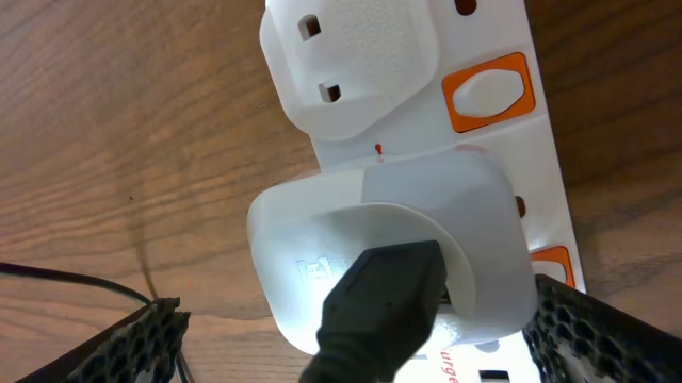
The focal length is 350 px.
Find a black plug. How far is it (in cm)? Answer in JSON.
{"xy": [379, 309], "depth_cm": 4.8}
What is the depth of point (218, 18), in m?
0.14
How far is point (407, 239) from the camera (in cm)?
7.0
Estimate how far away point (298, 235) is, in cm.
8.2
